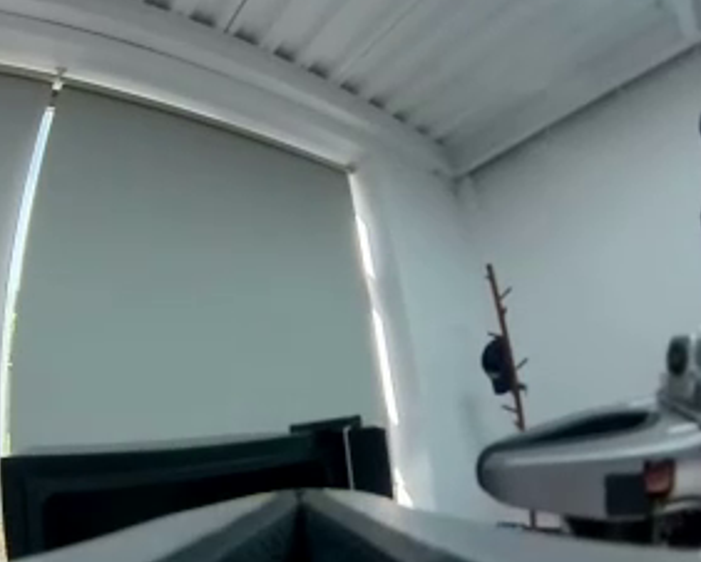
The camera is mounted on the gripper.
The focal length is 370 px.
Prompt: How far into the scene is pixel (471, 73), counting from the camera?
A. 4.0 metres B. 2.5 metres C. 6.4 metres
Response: B.

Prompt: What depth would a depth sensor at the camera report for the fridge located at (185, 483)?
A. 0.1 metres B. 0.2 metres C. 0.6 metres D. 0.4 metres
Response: D.

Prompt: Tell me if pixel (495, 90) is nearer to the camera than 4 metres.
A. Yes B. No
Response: A.

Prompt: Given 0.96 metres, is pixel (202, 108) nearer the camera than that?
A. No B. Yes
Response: A.

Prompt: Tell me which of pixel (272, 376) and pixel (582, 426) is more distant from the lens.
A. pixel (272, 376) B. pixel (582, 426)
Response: A.

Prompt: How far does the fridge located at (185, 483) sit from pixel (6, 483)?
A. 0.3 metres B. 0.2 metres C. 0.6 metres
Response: B.

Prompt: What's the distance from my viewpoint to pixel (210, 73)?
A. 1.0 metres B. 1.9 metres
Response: B.

